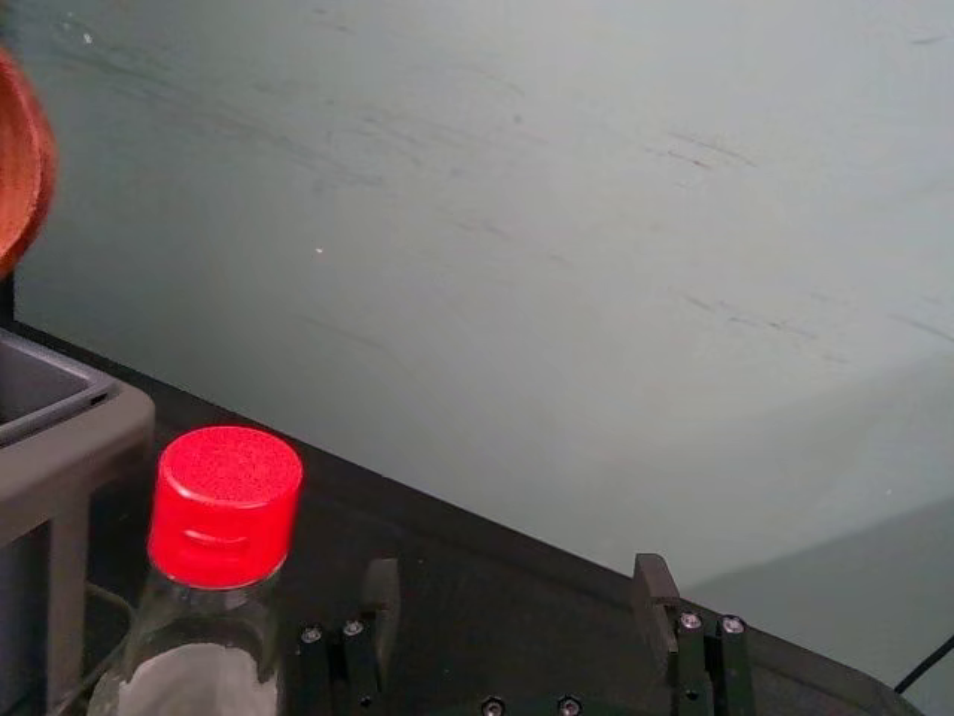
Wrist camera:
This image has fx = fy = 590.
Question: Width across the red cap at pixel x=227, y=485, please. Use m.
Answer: 0.028 m

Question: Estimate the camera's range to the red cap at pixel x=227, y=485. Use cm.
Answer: 11.9 cm

